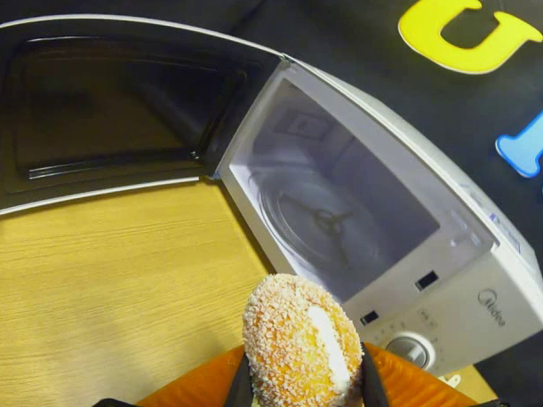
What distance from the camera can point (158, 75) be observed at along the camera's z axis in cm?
24.7

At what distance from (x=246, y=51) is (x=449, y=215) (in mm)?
275

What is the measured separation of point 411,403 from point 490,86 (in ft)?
2.09

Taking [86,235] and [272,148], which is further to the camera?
[272,148]

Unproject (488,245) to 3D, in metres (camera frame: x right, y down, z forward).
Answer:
(0.144, 0.028, 0.148)

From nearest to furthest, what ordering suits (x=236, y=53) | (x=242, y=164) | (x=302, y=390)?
(x=302, y=390) < (x=236, y=53) < (x=242, y=164)

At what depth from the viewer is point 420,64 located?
0.49 metres

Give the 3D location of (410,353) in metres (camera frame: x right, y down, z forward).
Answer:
(0.104, 0.129, 0.170)

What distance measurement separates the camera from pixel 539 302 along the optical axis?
0.393ft

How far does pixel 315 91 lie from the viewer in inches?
11.40

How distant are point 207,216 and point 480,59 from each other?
63.8 centimetres

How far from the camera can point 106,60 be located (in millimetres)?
190

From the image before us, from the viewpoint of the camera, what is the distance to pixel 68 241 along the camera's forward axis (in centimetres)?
25.6

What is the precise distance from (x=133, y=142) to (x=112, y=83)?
101 mm

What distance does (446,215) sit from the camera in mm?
188

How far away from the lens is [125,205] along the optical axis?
332 mm

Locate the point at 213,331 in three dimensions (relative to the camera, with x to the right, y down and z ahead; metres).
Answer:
(-0.064, 0.149, 0.264)

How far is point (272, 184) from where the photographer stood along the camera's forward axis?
0.42 meters

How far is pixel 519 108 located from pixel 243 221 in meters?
0.59

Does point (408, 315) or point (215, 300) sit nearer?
point (408, 315)

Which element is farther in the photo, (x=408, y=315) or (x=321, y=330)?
(x=408, y=315)

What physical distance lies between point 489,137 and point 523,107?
0.12 metres

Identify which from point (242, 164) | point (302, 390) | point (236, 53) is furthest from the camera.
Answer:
point (242, 164)
